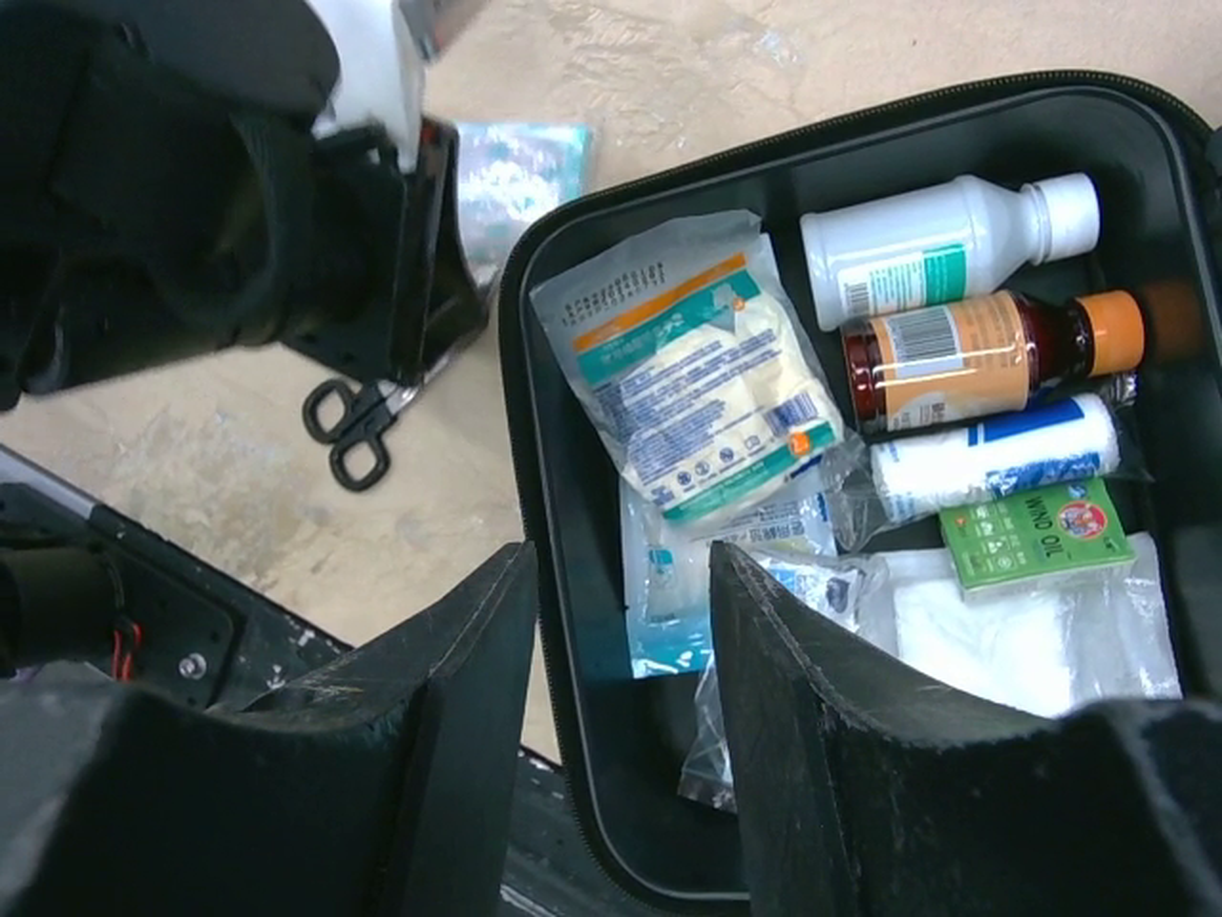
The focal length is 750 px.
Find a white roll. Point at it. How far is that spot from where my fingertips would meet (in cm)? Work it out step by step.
Where the fingertips would meet: pixel (619, 560), depth ≈ 14.9 cm
White roll: pixel (1062, 440), depth ≈ 26.1 cm
Forward = object depth − fingertip depth = 26.1 − 14.9 = 11.2 cm
Right of the fingertips ≈ 15.4 cm
Down from the fingertips ≈ -2.8 cm
Distance = √(forward² + right² + down²) = √(11.2² + 15.4² + (-2.8)²) = 19.2 cm
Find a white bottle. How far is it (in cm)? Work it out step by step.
Pixel: (944, 243)
Edges: (811, 273), (1097, 206)
Size in pixels = √((1097 − 811)² + (273 − 206)²) = 294 px
Physical size ≈ 9.9 cm
Distance = focal length × physical size / size in pixels = 750 × 9.9 / 294 = 25.3 cm
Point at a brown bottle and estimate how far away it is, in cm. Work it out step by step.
Pixel: (940, 363)
Edges: (851, 379), (1142, 326)
Size in pixels = √((1142 − 851)² + (379 − 326)²) = 296 px
Physical size ≈ 9.8 cm
Distance = focal length × physical size / size in pixels = 750 × 9.8 / 296 = 24.8 cm
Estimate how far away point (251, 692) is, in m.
0.406
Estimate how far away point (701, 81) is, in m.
0.343
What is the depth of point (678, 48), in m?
0.347
